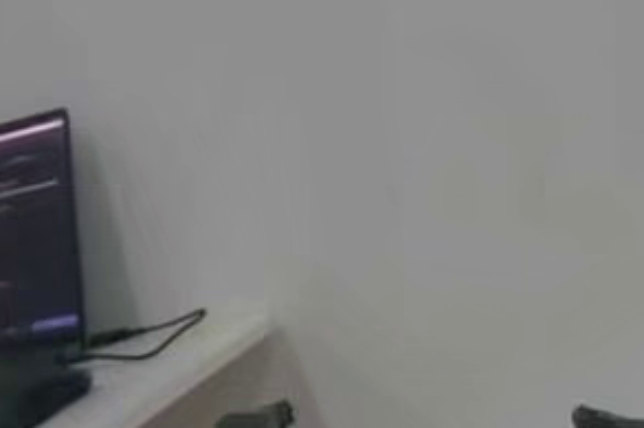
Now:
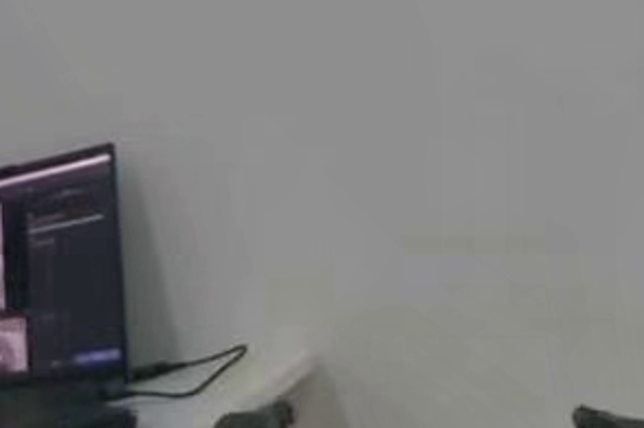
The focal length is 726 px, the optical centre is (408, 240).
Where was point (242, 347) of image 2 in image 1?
[201, 311]
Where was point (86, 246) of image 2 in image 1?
[41, 213]
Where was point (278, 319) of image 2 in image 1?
[236, 283]
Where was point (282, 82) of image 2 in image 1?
[236, 44]
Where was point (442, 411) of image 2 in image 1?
[401, 371]
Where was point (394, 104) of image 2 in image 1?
[349, 65]
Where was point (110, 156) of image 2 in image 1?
[63, 122]
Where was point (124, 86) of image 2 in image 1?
[76, 50]
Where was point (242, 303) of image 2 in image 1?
[201, 269]
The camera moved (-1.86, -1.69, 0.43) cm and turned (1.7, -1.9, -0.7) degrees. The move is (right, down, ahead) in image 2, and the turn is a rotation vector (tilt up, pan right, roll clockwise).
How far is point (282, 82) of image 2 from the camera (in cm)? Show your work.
Match in image 1: (236, 44)
Lens distortion: small
Without the rotation = (236, 44) rotated by (-1.7, 1.9, 0.7) degrees = (265, 66)
Shift in x = 265 - 282 = -17 px
Pixels from centre = 265 - 408 = -143 px
Depth = (focal length · move right - pixels from centre · move ahead) / shift = (726 · (-1.86) - (-143) · 0.43) / (-17) = (-1350.36 - (-61.49)) / (-17) = -1288.87 / (-17) = 75.8 cm
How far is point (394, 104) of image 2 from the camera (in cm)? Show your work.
Match in image 1: (349, 65)
Lens distortion: small
Without the rotation = (349, 65) rotated by (-1.7, 1.9, 0.7) degrees = (375, 87)
Shift in x = 375 - 394 = -19 px
Pixels from centre = 375 - 408 = -33 px
Depth = (focal length · move right - pixels from centre · move ahead) / shift = (726 · (-1.86) - (-33) · 0.43) / (-19) = (-1350.36 - (-14.19)) / (-19) = -1336.17 / (-19) = 70.3 cm
